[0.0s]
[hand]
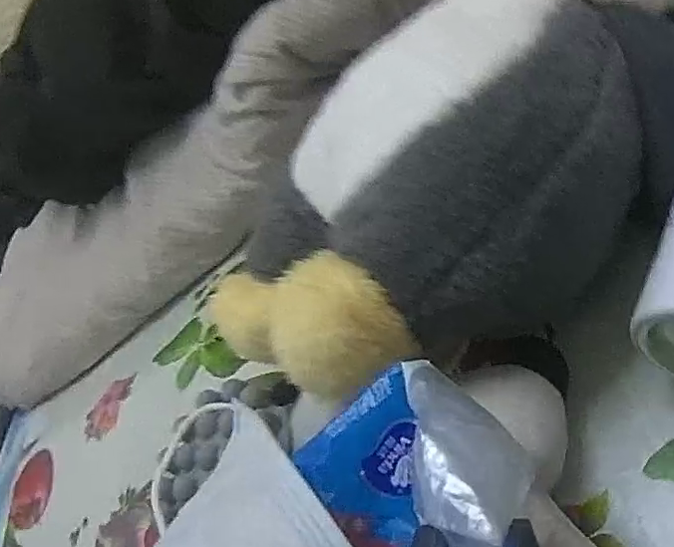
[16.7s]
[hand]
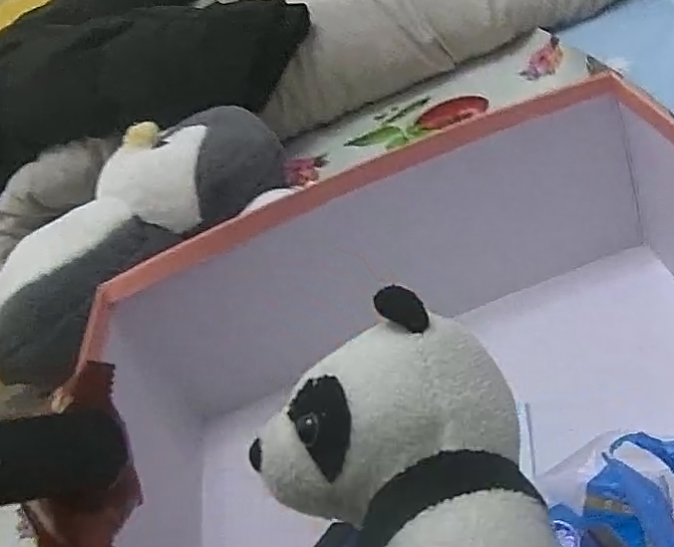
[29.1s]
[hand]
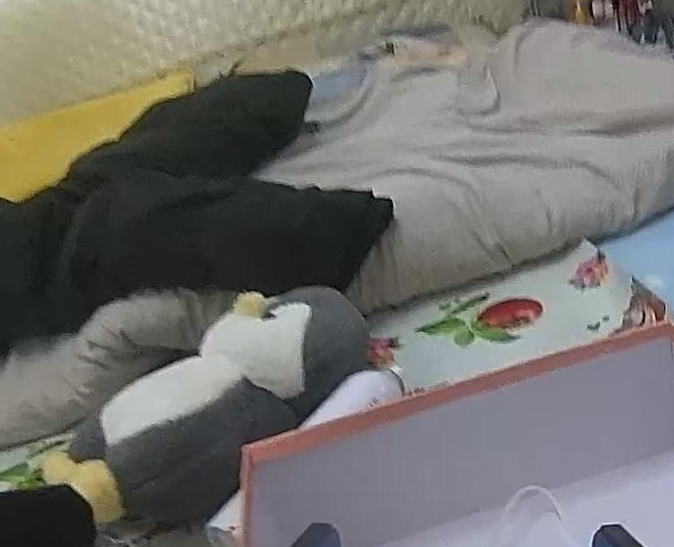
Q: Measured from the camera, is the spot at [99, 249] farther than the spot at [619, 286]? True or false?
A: True
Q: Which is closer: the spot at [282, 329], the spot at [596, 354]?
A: The spot at [596, 354]
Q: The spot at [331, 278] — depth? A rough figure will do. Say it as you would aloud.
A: Twenty-nine inches
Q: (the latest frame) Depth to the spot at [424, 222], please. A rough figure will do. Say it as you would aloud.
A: Thirty-one inches
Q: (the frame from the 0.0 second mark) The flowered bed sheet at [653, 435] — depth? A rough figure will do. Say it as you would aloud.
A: Nine inches
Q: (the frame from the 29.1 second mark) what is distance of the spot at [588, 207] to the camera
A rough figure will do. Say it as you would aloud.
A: Thirty-two inches
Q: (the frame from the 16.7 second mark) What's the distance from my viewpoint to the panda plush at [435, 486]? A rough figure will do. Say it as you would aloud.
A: Five inches
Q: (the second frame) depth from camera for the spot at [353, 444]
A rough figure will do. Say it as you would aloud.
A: Six inches
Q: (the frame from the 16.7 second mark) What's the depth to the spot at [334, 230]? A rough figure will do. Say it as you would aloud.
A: Sixteen inches
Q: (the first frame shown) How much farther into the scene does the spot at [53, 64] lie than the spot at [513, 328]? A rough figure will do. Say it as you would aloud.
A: Twelve inches
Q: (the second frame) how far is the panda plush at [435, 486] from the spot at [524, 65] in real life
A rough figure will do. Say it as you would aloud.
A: Twenty-four inches
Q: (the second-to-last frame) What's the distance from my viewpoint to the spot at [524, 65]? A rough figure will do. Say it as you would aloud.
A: Twenty-six inches
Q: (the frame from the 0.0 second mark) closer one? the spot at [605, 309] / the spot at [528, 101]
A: The spot at [528, 101]
